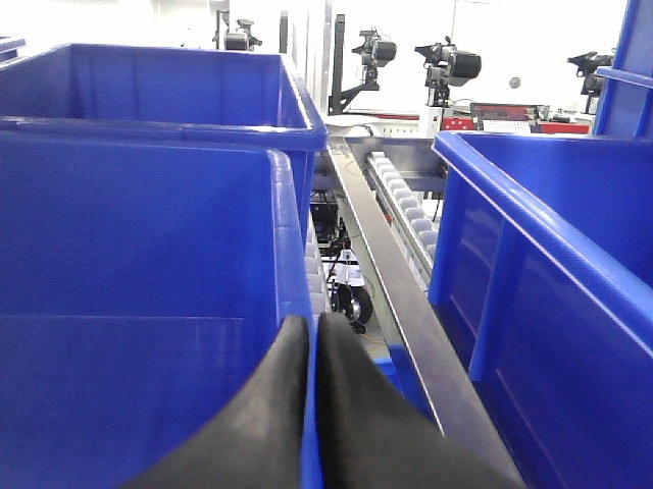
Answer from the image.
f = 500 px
### How far away does the spot at [81, 99] sit from the point where this was shot? A rough figure will do.
0.79 m.

### How far away does the steel rail seen at [398, 307] sit from the point where this was shot? A rough figure will do.
0.45 m.

### How far away does the spot at [112, 257] sit from the point where this was shot? A rough figure will do.
0.41 m.

### How far away does the spot at [438, 64] sit from the point where this was shot? A rough figure will do.
1.79 m.

### How far away does the spot at [110, 189] sit from the point where this was shot? A rough figure will do.
0.39 m.

